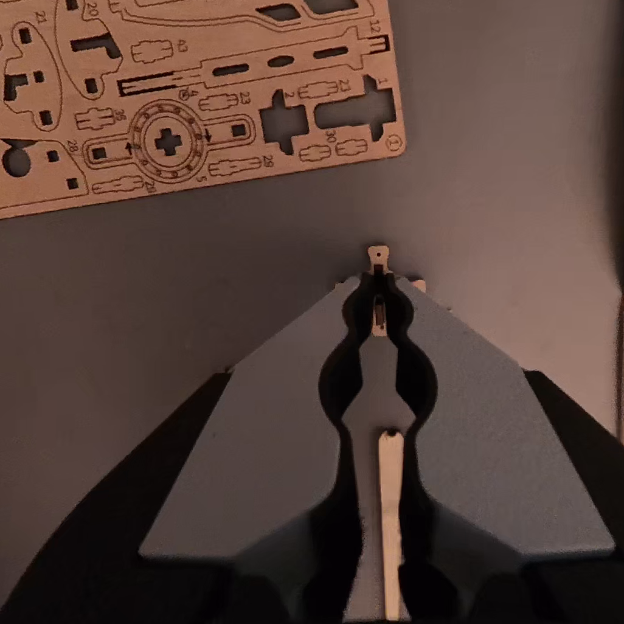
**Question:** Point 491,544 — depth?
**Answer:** 62 millimetres

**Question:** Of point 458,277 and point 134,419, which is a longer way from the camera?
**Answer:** point 134,419

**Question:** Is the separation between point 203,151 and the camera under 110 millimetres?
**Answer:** nope

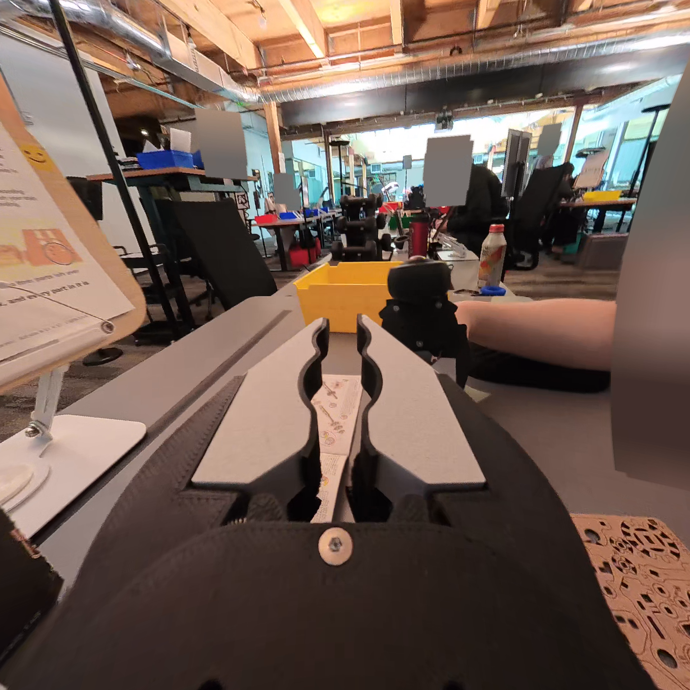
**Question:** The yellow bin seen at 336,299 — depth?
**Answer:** 543 millimetres

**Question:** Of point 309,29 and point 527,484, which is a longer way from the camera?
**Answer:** point 309,29

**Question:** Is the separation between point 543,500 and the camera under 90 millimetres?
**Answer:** yep

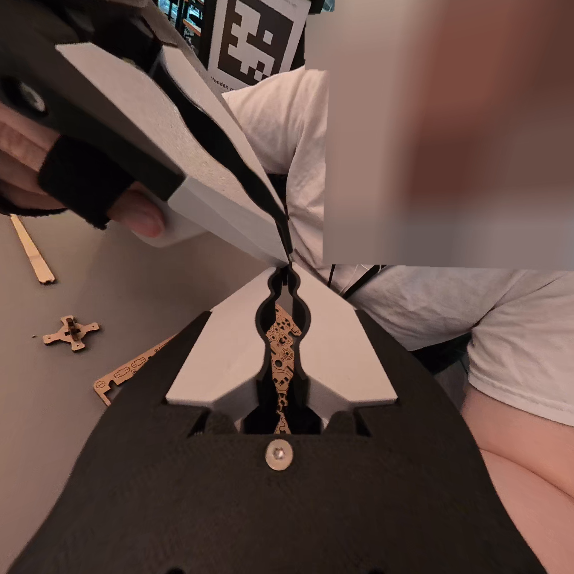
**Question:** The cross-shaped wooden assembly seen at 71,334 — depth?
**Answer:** 163 millimetres

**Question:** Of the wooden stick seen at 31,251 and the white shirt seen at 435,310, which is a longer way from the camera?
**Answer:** the white shirt

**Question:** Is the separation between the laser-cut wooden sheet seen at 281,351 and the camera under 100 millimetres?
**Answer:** nope

